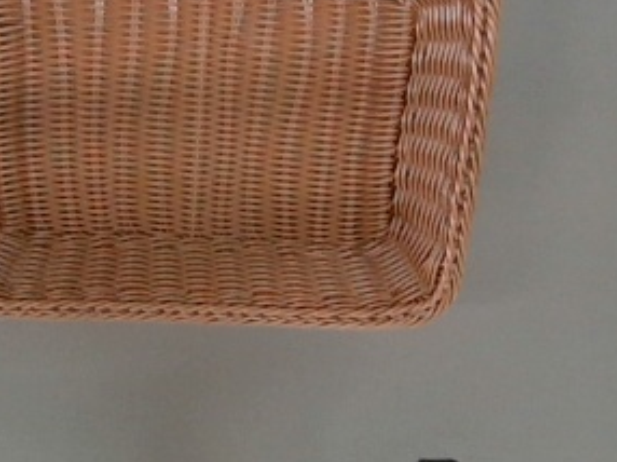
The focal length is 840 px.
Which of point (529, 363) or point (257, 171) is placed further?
point (529, 363)

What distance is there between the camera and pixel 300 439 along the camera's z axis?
25.89 inches

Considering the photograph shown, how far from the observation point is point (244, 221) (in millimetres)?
581

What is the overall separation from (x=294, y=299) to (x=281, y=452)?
0.543 feet

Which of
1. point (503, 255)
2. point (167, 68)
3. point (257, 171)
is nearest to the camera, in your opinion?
point (167, 68)

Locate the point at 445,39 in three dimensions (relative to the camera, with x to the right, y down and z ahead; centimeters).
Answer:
(8.6, -12.1, 53.0)

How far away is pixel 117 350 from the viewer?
605 millimetres

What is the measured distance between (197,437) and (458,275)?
23.7 centimetres

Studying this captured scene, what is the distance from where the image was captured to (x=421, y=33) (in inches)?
21.60

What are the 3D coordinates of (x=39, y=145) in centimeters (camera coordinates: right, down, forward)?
(-17.7, -5.6, 53.4)

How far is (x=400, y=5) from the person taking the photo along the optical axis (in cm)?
54.1

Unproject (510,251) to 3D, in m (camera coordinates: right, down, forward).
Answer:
(0.145, 0.014, 0.626)

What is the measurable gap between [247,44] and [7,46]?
153 mm

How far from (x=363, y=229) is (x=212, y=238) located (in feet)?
0.349

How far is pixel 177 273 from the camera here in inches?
21.75

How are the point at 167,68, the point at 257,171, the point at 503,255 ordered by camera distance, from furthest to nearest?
1. the point at 503,255
2. the point at 257,171
3. the point at 167,68

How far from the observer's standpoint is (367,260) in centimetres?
59.5

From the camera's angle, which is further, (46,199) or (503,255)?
(503,255)

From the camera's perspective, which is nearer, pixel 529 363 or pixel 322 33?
pixel 322 33

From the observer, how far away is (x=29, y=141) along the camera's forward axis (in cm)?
53.1

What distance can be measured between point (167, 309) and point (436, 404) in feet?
0.800

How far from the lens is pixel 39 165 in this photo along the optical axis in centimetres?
53.9

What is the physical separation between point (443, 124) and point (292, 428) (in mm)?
264
